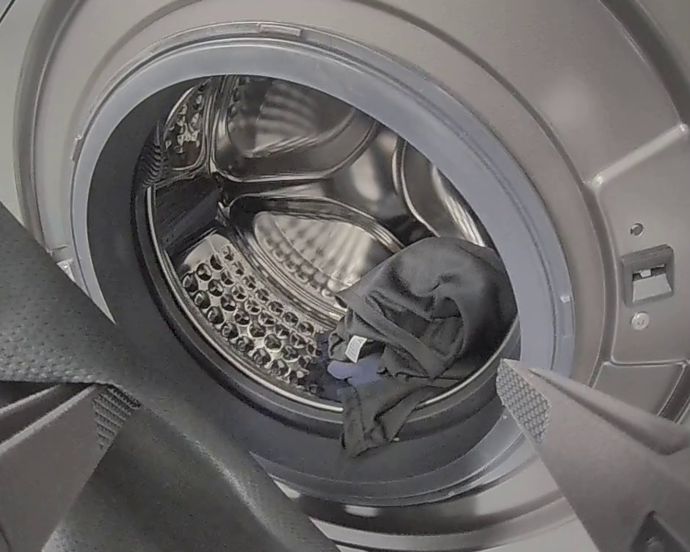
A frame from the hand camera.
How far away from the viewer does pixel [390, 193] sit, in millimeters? ~448 millimeters
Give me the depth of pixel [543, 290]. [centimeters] ~15.1 centimeters
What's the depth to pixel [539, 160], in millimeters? ~130 millimeters
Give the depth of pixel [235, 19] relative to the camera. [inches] ~5.3 inches
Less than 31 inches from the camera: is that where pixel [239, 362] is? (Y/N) Y
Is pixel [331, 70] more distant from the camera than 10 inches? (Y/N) N
